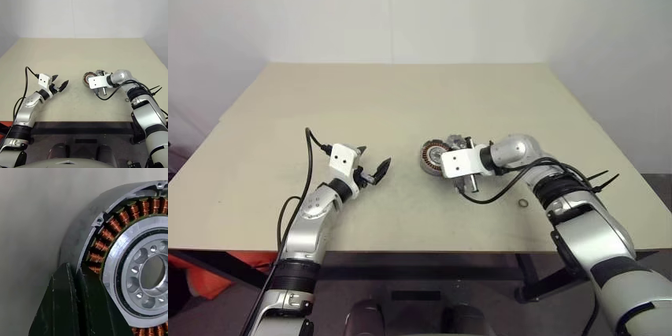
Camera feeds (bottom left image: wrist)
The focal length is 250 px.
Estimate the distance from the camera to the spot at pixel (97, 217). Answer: About 10 cm
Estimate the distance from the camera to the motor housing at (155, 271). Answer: About 12 cm
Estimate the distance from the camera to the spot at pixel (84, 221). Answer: About 11 cm
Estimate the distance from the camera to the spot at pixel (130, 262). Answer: About 11 cm
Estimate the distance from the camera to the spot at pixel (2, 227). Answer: About 11 cm
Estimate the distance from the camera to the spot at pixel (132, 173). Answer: About 18 cm
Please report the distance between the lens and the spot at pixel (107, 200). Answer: About 10 cm
